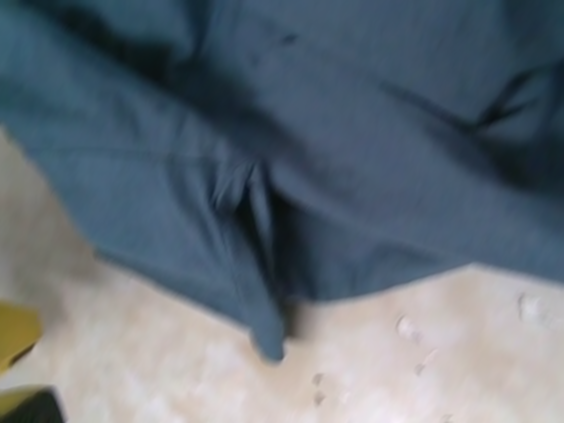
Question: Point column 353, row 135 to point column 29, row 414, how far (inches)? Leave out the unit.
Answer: 6.4

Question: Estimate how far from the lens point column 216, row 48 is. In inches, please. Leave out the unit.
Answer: 12.1

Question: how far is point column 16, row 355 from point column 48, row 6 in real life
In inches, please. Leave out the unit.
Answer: 7.2

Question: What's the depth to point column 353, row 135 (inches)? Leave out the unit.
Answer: 9.1

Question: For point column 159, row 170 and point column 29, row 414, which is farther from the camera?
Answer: point column 159, row 170

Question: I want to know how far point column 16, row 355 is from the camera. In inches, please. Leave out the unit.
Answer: 12.1

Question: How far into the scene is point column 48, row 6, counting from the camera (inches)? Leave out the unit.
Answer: 13.2

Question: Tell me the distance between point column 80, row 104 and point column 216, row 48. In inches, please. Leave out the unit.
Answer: 2.8

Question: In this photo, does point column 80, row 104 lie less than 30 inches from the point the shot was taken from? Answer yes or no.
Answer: yes

